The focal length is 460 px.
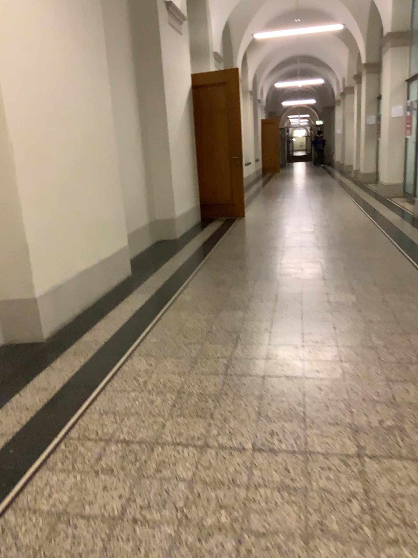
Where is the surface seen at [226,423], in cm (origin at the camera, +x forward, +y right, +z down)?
(201, 8, 65)

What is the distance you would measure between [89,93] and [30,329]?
1.93 metres

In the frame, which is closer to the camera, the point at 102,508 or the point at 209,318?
the point at 102,508

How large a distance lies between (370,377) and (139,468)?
125cm

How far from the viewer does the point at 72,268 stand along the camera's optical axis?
342 centimetres

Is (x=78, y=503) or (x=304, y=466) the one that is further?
(x=304, y=466)

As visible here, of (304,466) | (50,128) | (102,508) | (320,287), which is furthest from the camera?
(320,287)

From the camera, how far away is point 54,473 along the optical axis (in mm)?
1756

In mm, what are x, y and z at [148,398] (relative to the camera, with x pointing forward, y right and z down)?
(2256, -293, 615)

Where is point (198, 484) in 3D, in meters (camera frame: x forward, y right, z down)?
(1.65, -0.04, 0.75)

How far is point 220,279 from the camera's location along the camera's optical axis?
4.22 meters

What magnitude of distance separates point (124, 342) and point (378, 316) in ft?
5.62

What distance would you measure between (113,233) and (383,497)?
323 centimetres

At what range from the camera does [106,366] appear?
8.65 ft

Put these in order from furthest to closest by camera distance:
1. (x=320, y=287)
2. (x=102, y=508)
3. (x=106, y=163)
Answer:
(x=106, y=163) → (x=320, y=287) → (x=102, y=508)

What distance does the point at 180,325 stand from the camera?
323 cm

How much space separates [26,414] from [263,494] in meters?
1.21

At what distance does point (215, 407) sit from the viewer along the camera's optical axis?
2137mm

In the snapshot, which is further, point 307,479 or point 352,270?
point 352,270

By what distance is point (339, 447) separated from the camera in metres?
1.80

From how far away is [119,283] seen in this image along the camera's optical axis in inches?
169

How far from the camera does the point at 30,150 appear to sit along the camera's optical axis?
9.39 feet

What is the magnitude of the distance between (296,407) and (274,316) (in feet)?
3.96
